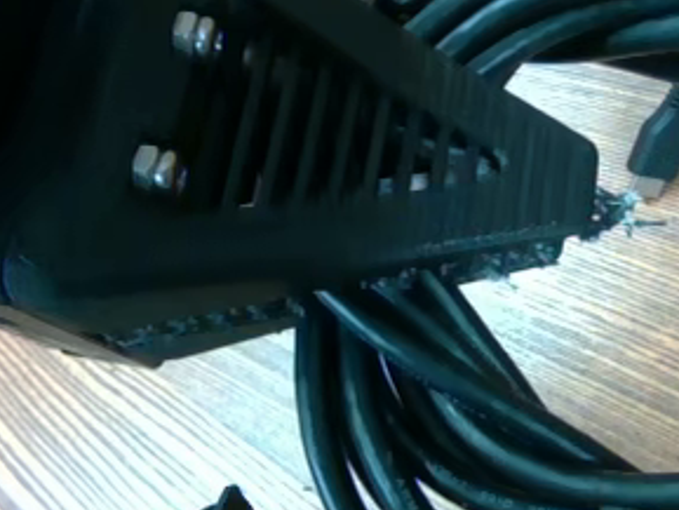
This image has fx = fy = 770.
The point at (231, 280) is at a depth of 106 mm.
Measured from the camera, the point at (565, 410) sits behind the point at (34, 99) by 210 mm.
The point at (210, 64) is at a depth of 111 mm.
